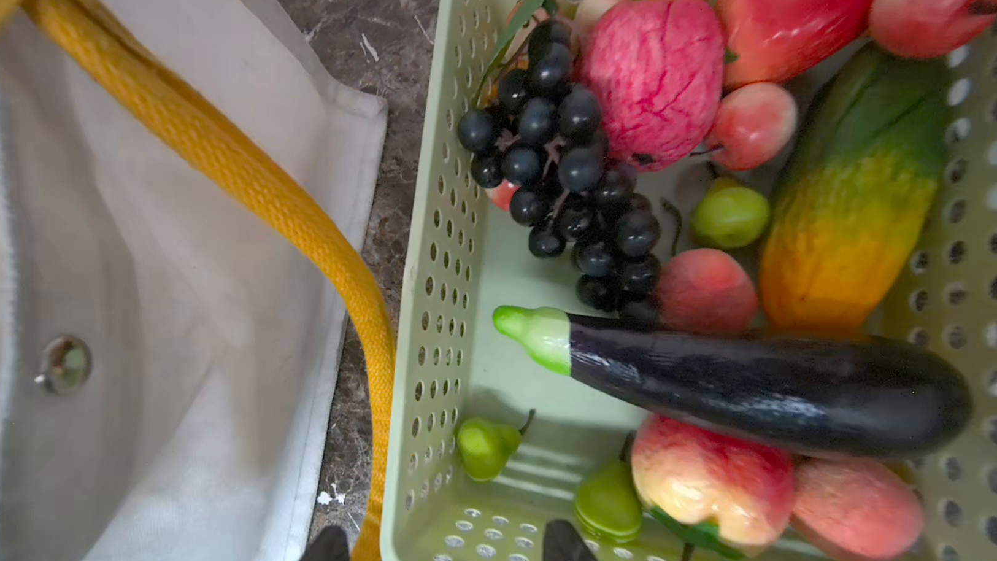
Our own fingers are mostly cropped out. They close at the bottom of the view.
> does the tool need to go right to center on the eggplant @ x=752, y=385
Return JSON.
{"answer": true}
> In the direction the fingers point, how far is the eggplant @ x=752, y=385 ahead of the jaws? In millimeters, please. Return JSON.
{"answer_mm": 57}
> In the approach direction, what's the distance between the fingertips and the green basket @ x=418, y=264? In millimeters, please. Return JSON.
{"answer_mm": 107}
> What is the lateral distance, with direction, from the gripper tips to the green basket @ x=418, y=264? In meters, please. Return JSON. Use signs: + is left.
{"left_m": 0.010}
